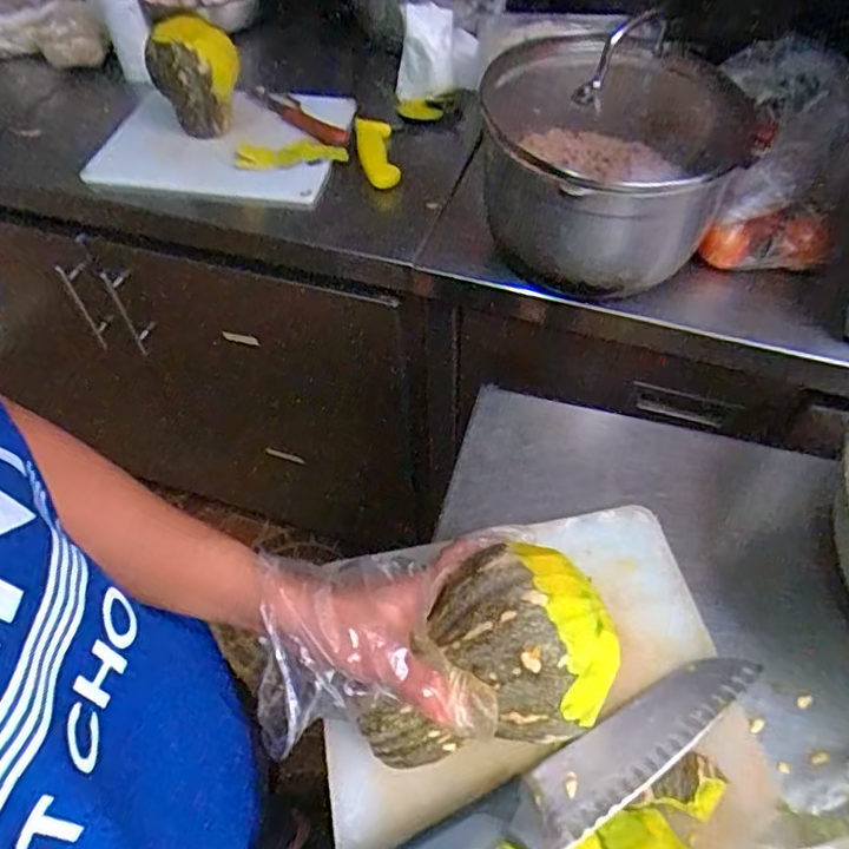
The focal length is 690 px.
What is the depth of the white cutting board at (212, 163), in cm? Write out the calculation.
Endpoints: (92, 156), (330, 172)
Actual size ~ 27.6 cm
Size in the image = sqrt((330 - 92)**2 + (172 - 156)**2) = 239 px
Distance from the camera = focal length * actual size / size in the image = 690 * 27.6 / 239 = 79.7 cm
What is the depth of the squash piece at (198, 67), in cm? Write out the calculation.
Endpoints: (192, 14), (193, 137)
Actual size ~ 13.7 cm
Size in the image = sqrt((193 - 192)**2 + (137 - 14)**2) = 123 px
Distance from the camera = focal length * actual size / size in the image = 690 * 13.7 / 123 = 76.9 cm
